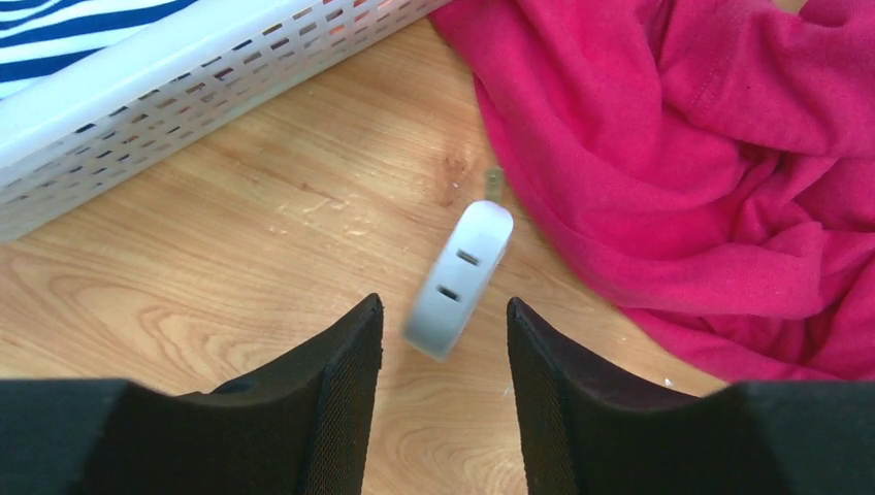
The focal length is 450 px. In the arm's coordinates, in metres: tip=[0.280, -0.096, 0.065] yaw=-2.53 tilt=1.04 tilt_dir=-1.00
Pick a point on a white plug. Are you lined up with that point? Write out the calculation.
White plug: pixel (475, 248)
Going straight down, the gripper lands at: (436, 312)
Error right in the image ≈ 0.012 m
Error up in the image ≈ 0.023 m
Image right, in the arm's axes = (cos(yaw), sin(yaw)) = (cos(-2.53), sin(-2.53)) = (-0.819, -0.574)
Image up, in the arm's axes = (-sin(yaw), cos(yaw)) = (0.574, -0.819)
Move = error right × image right + error up × image up = 0.012 × (-0.819, -0.574) + 0.023 × (0.574, -0.819) = (0.003, -0.026) m
New position = tip + move = (0.280, -0.096) + (0.003, -0.026) = (0.283, -0.122) m
Length of the move = √(0.003² + (-0.026)²) = 0.026 m
Lined up (within 0.02 m)? 0.026 ≥ 0.02, so no
